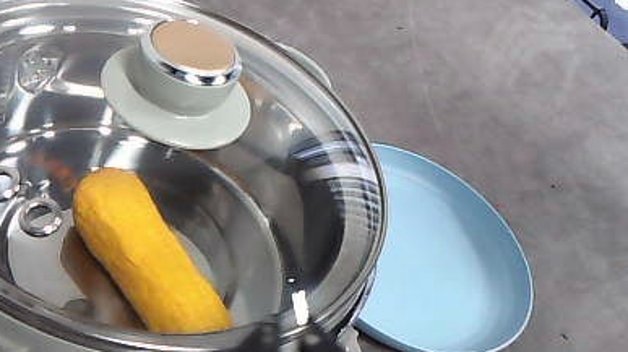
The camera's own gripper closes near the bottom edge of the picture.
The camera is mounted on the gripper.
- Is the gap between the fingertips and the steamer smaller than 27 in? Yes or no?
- Yes.
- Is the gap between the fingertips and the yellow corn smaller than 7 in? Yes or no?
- No.
